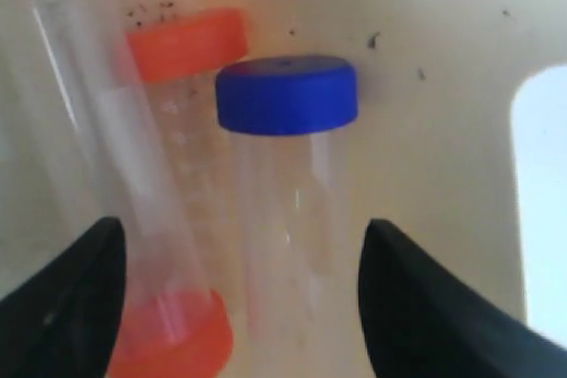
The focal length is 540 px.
Q: Is the orange-red cap at (200, 43) within 3 centimeters of the gripper's line of approach? Reply YES or NO.
A: NO
Q: fingertips to the orange-red cap at (200, 43), forward component along the approach axis only?
A: 3.1 centimeters
